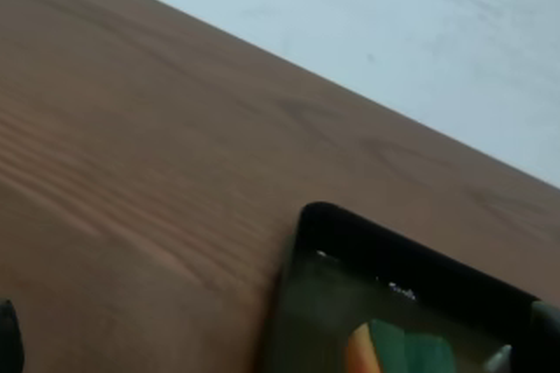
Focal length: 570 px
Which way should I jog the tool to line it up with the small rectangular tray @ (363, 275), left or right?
Right.
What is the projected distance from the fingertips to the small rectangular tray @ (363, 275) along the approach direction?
21.9 centimeters.
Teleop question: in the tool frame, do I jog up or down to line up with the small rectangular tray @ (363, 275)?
Down.
